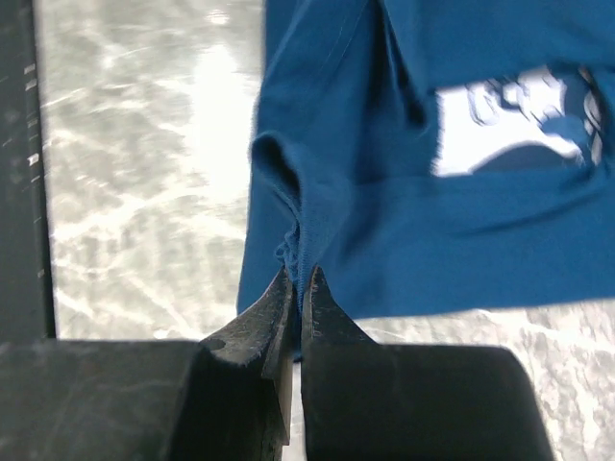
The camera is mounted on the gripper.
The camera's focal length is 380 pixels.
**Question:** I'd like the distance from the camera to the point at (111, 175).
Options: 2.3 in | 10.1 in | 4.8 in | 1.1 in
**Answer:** 10.1 in

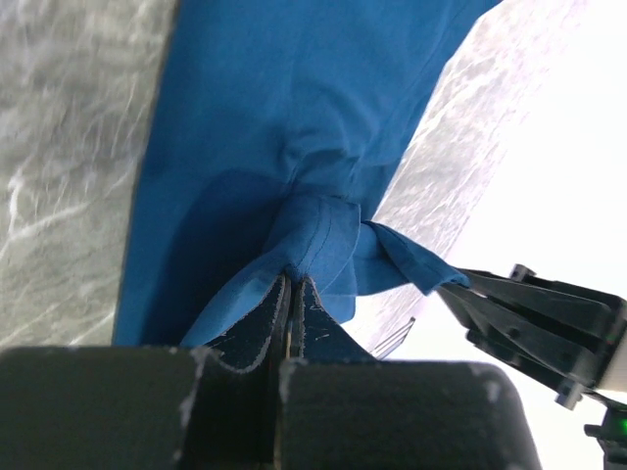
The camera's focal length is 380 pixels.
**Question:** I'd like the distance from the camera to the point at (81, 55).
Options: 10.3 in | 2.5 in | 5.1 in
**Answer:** 5.1 in

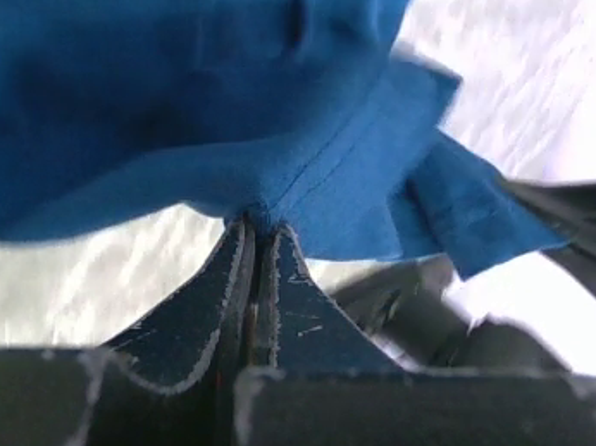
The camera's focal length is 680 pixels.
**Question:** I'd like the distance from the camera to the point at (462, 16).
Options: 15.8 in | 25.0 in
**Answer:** 15.8 in

